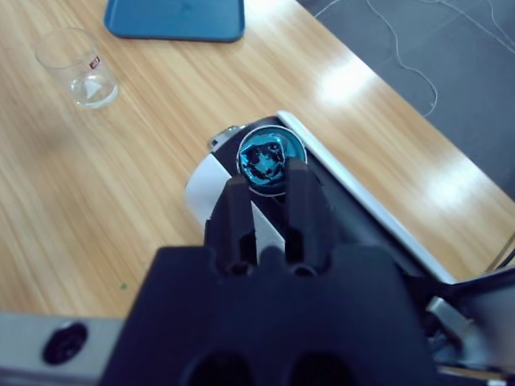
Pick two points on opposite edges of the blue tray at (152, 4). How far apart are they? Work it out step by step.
Real size ≈ 23.8 cm
Edges: (108, 3), (243, 9)
Size in pixels = √((243 - 108)² + (9 - 3)²) = 135 px
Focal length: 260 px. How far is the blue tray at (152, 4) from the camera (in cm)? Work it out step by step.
Distance from the camera = focal length · real size / size in pixels = 260 · 23.8 / 135 = 45.8 cm
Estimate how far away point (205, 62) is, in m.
0.448
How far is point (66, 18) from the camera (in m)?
0.441
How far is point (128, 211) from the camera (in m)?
0.343
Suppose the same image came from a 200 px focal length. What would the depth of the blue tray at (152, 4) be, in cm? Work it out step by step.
Distance from the camera = focal length · real size / size in pixels = 200 · 23.8 / 135 = 35.3 cm
